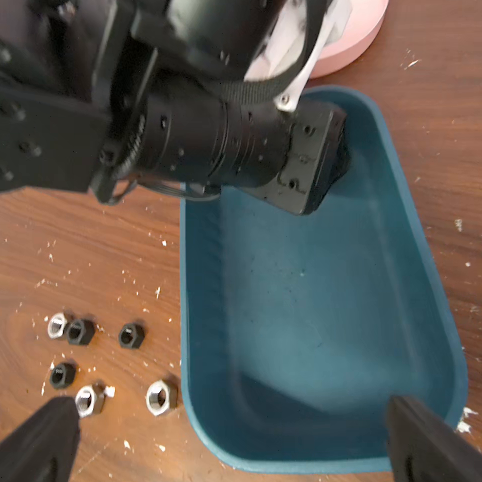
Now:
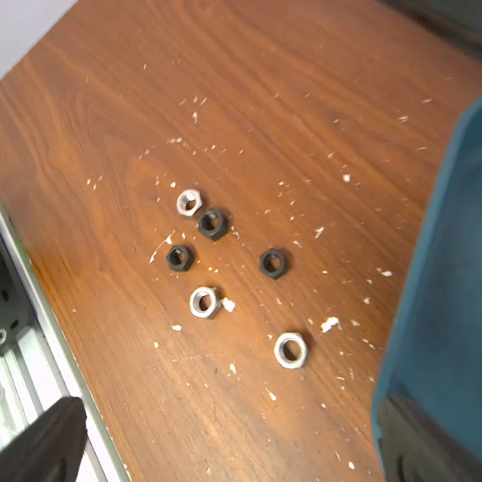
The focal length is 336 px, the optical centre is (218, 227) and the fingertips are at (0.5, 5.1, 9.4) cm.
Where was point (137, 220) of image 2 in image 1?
[25, 364]
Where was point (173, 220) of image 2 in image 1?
[52, 347]
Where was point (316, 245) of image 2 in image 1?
[159, 303]
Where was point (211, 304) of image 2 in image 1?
[92, 399]
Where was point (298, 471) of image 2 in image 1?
out of view
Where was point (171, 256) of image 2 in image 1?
[54, 378]
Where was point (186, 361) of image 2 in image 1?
[90, 464]
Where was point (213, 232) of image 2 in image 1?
[79, 338]
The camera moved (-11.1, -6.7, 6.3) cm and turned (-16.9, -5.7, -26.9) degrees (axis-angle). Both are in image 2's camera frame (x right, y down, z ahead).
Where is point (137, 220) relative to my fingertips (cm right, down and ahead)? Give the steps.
Same point in image 1: (25, 364)
Lens distortion: small
Corrected for the turn = (25, 364) rotated by (16.9, 5.7, 26.9) degrees = (57, 173)
Disparity in x = 57 - 137 = -80 px
Pixels from centre = 57 - 218 = -161 px
Depth = (focal length × move right - pixels from centre × move ahead) / disparity = (336 × (-11.1) - (-161) × 6.3) / (-80) = (-3729.6 - (-1014.3)) / (-80) = -2715.3 / (-80) = 33.9 cm
Right of the camera = (x - centre x) × depth / focal length = (137 - 218) × 33.9 / 336 = -8.2 cm
Down from the camera = (y - centre y) × depth / focal length = (220 - 227) × 33.9 / 336 = -0.7 cm
From the fingertips = (right, down, depth) - fingertips = (-8.2, -0.7, 33.9) - (0.5, 5.1, 9.4) = (-8.7, -5.8, 24.5) cm
Between the fingers? no
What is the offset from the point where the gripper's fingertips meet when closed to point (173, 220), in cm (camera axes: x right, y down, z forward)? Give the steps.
Same point in image 1: (52, 347)
Lens distortion: small
Corrected for the turn = (52, 347) rotated by (16.9, 5.7, 26.9) degrees = (83, 171)
Disparity in x = 83 - 173 = -90 px
Pixels from centre = 83 - 218 = -135 px
Depth = (focal length × move right - pixels from centre × move ahead) / disparity = (336 × (-11.1) - (-135) × 6.3) / (-90) = (-3729.6 - (-850.5)) / (-90) = -2879.1 / (-90) = 32.0 cm
Right of the camera = (x - centre x) × depth / focal length = (173 - 218) × 32.0 / 336 = -4.3 cm
Down from the camera = (y - centre y) × depth / focal length = (220 - 227) × 32.0 / 336 = -0.7 cm
From the fingertips = (right, down, depth) - fingertips = (-4.3, -0.7, 32.0) - (0.5, 5.1, 9.4) = (-4.8, -5.8, 22.6) cm
Between the fingers? no
